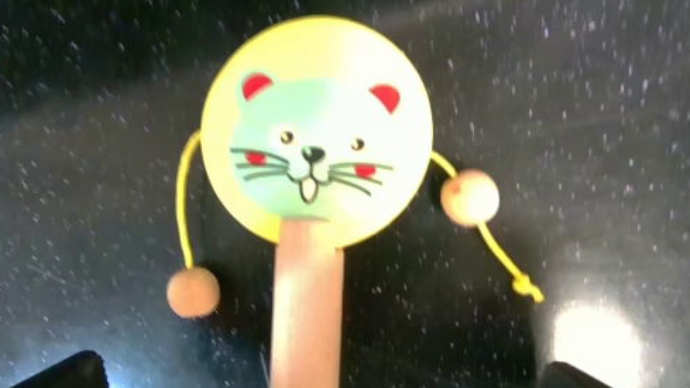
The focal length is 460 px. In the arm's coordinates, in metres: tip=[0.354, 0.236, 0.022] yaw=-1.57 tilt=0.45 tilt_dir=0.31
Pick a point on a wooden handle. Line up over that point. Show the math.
Wooden handle: at (302, 360)
Going straight down, the gripper lands at: (323, 365)
Error right in the image ≈ -0.004 m
Error up in the image ≈ 0.003 m
Image right, in the arm's axes = (cos(yaw), sin(yaw)) = (cos(-1.57), sin(-1.57)) = (0.001, -1.000)
Image up, in the arm's axes = (-sin(yaw), cos(yaw)) = (1.000, 0.001)
Move = error right × image right + error up × image up = -0.004 × (0.001, -1.000) + 0.003 × (1.000, 0.001) = (0.003, 0.004) m
Goal = tip + move = (0.354, 0.236) + (0.003, 0.004) = (0.357, 0.240) m
Distance to move = √(0.003² + 0.004²) = 0.005 m
Lined up before moving (within 0.02 m)? 0.005 < 0.02, so yes
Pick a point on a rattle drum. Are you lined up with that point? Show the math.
Rattle drum: at (312, 155)
Going straight down, the gripper lands at: (323, 365)
Error right in the image ≈ -0.004 m
Error up in the image ≈ 0.045 m
Image right, in the arm's axes = (cos(yaw), sin(yaw)) = (cos(-1.57), sin(-1.57)) = (0.001, -1.000)
Image up, in the arm's axes = (-sin(yaw), cos(yaw)) = (1.000, 0.001)
Move = error right × image right + error up × image up = -0.004 × (0.001, -1.000) + 0.045 × (1.000, 0.001) = (0.045, 0.004) m
Goal = tip + move = (0.354, 0.236) + (0.045, 0.004) = (0.399, 0.240) m
Distance to move = √(0.045² + 0.004²) = 0.045 m
Lined up (within 0.02 m)? 0.045 ≥ 0.02, so no
